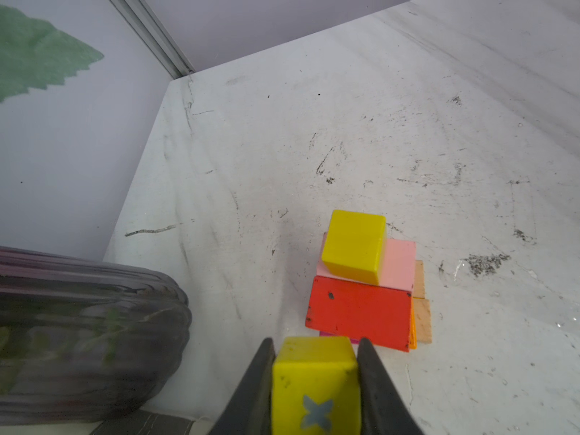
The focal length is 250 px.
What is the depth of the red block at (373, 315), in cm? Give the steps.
True span ≈ 5.8 cm
Edge pixels: (309, 303), (410, 322)
Span in pixels = √((410 − 309)² + (322 − 303)²) = 103 px
Depth = focal length × true span ÷ span in pixels = 250 × 5.8 ÷ 103 = 14.1 cm
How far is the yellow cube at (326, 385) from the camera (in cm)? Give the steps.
True span ≈ 2.6 cm
Edge pixels: (272, 385), (359, 385)
Span in pixels = 359 − 272 = 87 px
Depth = focal length × true span ÷ span in pixels = 250 × 2.6 ÷ 87 = 7.5 cm
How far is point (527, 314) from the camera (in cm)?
15.6
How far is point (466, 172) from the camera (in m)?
0.208
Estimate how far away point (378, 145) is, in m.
0.246
